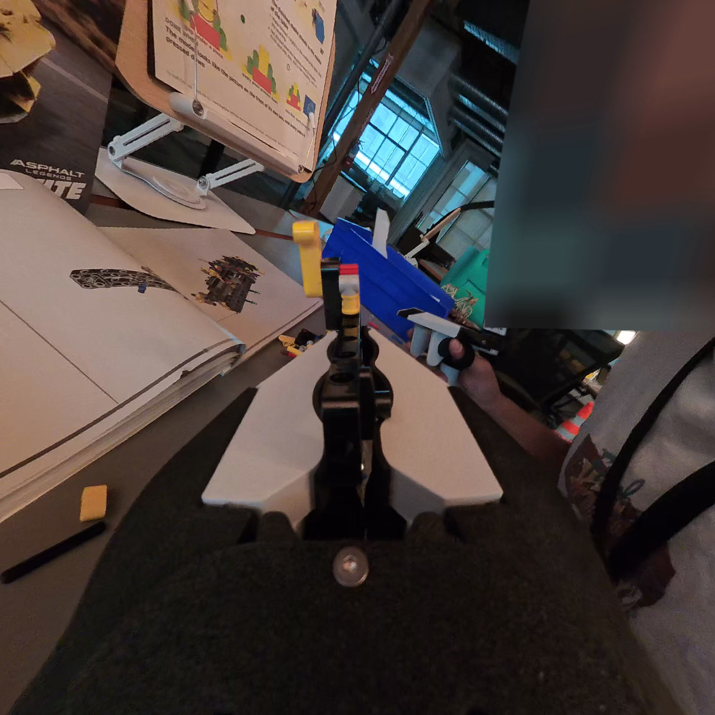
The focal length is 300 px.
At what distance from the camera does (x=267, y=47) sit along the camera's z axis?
373 mm

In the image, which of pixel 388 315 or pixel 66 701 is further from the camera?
pixel 388 315

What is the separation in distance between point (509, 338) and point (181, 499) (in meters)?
1.586

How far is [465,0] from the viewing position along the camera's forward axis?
2.945m

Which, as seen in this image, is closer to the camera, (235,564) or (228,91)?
(235,564)

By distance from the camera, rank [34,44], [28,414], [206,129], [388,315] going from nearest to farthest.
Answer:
1. [28,414]
2. [34,44]
3. [206,129]
4. [388,315]

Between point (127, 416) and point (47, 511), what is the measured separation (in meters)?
0.050

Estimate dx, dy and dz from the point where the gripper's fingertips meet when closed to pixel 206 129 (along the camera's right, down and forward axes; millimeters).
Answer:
(-173, -246, 190)

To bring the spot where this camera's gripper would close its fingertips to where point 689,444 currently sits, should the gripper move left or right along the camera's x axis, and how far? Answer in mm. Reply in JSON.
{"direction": "right", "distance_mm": 228}

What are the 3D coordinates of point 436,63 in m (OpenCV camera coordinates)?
(1.212, -4.520, 4.618)

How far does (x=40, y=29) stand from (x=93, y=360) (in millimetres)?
224

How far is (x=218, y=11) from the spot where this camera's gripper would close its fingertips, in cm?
40.4

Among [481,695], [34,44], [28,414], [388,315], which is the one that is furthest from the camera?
[388,315]

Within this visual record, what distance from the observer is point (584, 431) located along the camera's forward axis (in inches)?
12.93

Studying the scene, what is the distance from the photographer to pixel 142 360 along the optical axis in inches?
7.16

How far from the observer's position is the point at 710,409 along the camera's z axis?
20.2 cm

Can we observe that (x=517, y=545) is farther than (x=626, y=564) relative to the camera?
No

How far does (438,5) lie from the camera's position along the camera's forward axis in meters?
3.849

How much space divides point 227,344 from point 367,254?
41.5 cm

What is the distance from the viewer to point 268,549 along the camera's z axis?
0.052 m

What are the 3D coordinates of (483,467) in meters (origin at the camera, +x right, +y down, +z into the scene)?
(0.030, 0.026, 0.071)

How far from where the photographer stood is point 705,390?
0.210 m

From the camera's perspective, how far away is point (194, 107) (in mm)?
309

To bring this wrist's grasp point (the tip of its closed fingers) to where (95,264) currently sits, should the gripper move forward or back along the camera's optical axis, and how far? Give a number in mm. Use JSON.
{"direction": "forward", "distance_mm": 48}

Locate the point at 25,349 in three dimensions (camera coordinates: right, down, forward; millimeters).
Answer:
(-176, -4, 159)

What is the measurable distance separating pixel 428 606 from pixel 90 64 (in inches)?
14.95

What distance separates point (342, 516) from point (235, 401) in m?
0.045
